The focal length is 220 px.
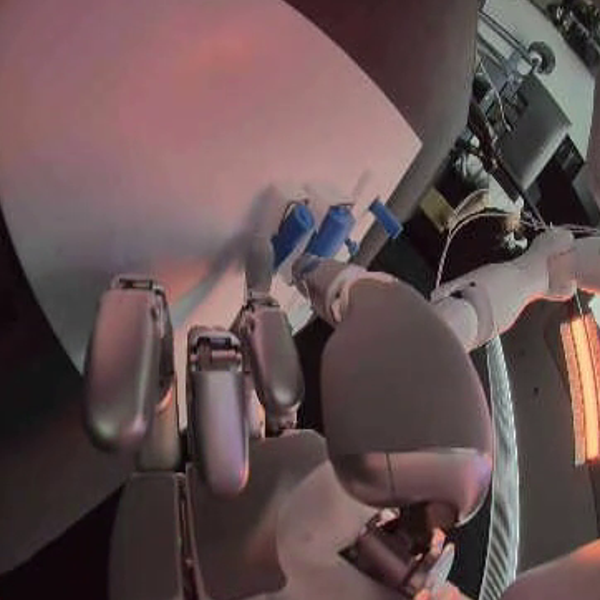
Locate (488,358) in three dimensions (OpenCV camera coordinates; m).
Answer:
(2.329, 0.577, 2.153)

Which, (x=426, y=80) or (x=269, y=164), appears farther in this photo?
(x=426, y=80)

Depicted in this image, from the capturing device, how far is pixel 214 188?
87mm

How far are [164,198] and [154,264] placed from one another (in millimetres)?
27

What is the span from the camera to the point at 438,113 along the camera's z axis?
236 millimetres

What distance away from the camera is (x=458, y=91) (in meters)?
0.235

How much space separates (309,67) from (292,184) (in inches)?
2.20

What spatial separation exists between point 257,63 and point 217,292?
108 millimetres

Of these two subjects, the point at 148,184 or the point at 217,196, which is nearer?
the point at 148,184

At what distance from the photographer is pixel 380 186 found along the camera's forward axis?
0.244m

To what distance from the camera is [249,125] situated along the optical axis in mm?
78

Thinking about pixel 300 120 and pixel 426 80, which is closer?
pixel 300 120

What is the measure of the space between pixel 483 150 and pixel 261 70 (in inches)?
32.10

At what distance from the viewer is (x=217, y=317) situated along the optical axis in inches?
6.33

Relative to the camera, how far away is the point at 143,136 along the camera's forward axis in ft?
0.167

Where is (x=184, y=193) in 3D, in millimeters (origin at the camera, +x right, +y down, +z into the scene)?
(-45, -34, 77)

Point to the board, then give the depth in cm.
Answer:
(156,125), 5.2 cm

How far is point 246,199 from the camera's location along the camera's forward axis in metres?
0.106
